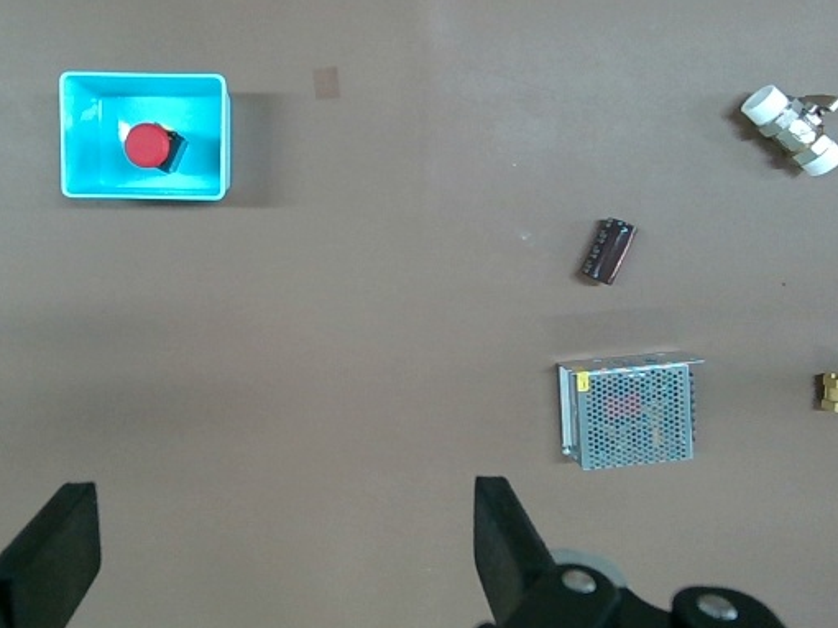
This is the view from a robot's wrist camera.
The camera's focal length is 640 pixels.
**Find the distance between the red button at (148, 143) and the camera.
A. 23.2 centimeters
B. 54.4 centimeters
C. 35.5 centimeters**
B

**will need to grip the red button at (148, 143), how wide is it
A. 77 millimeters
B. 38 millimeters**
B

